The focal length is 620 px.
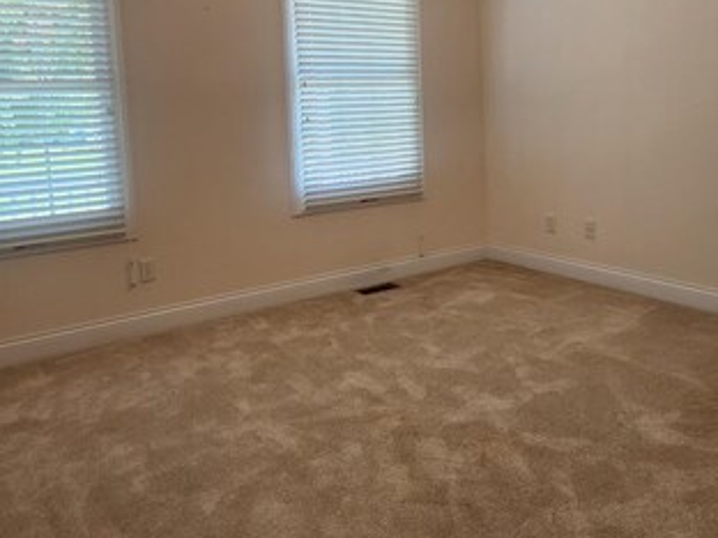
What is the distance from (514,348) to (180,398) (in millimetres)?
1472

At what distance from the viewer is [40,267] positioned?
3.02 metres

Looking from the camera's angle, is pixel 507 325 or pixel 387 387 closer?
pixel 387 387

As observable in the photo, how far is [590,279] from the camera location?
12.6ft

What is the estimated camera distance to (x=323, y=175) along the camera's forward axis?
373cm

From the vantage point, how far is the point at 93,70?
2915mm

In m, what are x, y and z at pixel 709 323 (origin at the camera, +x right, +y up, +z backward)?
(1.74, -0.24, -3.11)

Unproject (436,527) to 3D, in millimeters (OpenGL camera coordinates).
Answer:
(209, -670, -1779)

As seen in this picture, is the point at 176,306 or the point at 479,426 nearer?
the point at 479,426

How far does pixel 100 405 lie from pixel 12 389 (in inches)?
18.9

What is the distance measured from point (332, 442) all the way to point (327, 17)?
247 centimetres

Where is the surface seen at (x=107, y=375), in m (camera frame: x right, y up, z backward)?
(-1.10, -0.44, -2.84)

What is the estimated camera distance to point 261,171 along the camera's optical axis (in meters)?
3.52

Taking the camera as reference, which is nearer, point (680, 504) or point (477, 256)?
point (680, 504)

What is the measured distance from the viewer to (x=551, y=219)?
4053mm

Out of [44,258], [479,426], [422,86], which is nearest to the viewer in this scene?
[479,426]

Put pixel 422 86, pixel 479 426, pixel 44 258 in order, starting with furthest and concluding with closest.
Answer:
pixel 422 86
pixel 44 258
pixel 479 426

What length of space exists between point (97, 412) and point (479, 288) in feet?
7.35

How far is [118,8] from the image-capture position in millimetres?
2907

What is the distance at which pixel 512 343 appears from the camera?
2.98 meters

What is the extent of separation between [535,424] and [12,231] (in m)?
2.41

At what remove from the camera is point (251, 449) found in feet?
7.25

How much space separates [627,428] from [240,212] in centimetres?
222
